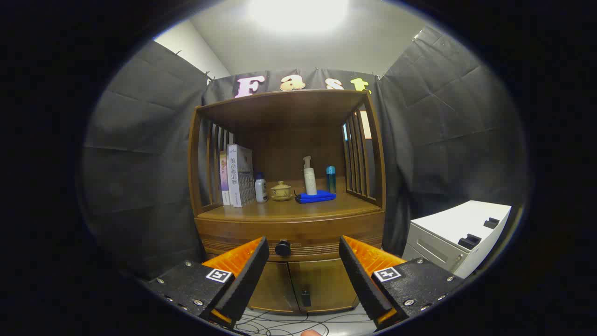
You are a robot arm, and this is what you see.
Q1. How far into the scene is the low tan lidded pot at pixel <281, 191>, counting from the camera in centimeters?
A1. 53.0

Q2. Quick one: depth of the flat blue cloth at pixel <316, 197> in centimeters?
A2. 49.8

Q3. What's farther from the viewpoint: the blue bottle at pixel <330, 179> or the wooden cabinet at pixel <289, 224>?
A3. blue bottle

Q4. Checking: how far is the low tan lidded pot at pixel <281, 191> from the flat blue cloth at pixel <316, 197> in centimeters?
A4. 12.5

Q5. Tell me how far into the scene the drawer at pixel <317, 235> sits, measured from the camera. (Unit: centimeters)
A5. 31.5

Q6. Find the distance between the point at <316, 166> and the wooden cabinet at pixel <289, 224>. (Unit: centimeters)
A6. 38.8

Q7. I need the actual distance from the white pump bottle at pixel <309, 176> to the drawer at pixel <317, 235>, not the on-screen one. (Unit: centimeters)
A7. 29.7

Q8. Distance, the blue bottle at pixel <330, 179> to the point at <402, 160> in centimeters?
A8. 75.8

